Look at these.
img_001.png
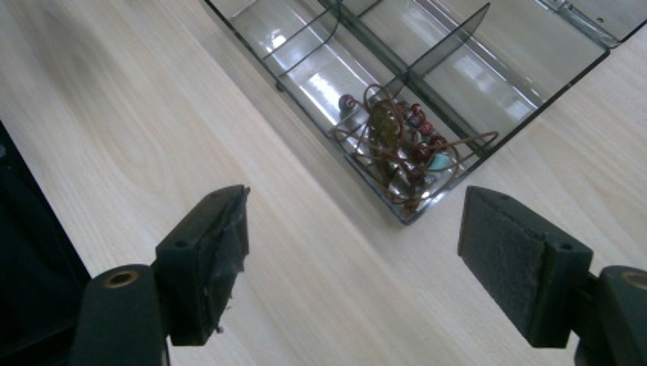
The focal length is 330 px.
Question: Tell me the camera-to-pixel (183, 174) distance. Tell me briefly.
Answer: About 20.4 cm from the camera.

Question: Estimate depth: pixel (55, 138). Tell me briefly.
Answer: Pixel (55, 138) sits about 22.0 cm away.

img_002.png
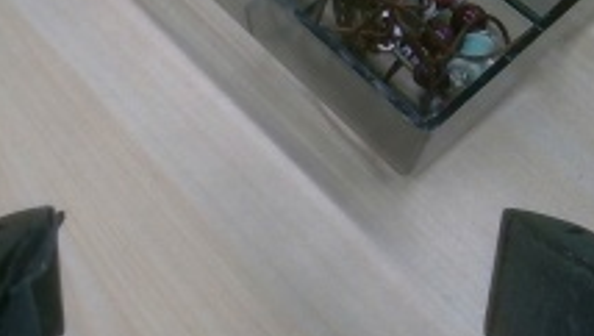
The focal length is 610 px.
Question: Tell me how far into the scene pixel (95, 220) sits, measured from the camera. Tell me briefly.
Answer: 17.2 cm, roughly.

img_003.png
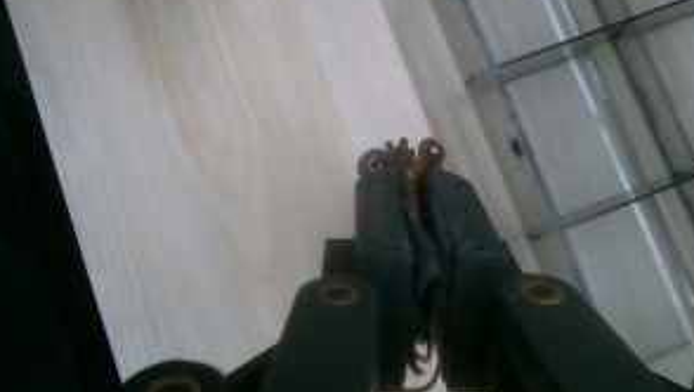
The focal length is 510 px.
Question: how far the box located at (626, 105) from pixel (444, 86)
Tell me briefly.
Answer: Roughly 7.2 cm.

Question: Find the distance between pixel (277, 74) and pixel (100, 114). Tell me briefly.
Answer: Roughly 7.0 cm in a straight line.

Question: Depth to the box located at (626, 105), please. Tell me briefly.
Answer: Estimated at 19.6 cm.

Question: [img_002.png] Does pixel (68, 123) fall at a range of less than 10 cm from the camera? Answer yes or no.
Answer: No.

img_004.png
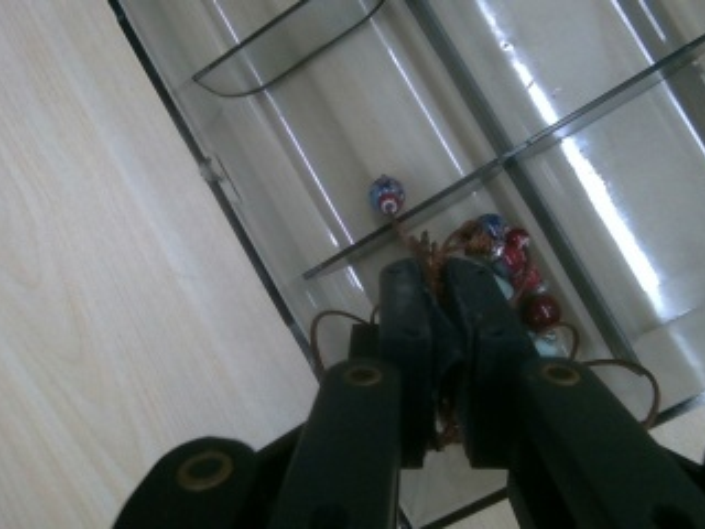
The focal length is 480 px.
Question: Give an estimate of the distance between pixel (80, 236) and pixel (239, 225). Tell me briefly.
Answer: Roughly 5.7 cm in a straight line.

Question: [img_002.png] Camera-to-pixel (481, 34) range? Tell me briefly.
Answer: Around 17.8 cm.

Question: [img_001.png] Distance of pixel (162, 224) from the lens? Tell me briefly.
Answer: 19.8 cm from the camera.

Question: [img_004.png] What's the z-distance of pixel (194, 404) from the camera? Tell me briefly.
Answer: Close to 16.0 cm.

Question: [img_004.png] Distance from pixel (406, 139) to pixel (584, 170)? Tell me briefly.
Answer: It's about 5.1 cm.

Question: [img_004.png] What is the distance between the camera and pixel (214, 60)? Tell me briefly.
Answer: Its depth is about 15.2 cm.

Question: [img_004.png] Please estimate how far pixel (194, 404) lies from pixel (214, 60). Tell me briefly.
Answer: approx 11.0 cm

